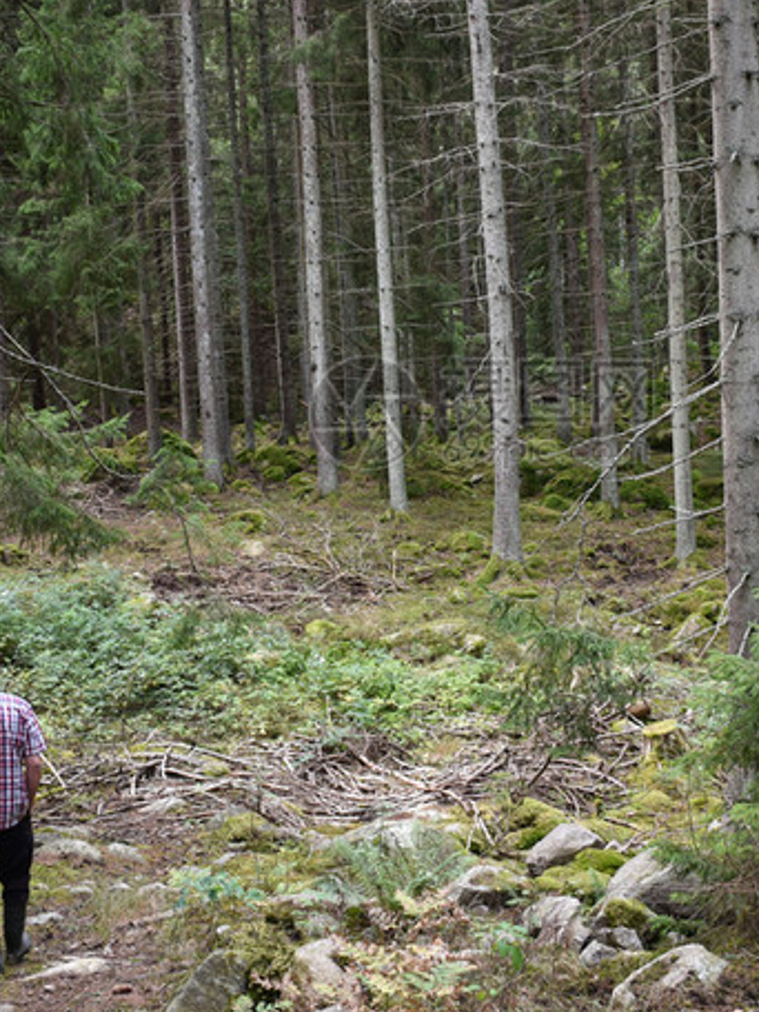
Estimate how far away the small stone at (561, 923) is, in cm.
596.1
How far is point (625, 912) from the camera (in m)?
5.832
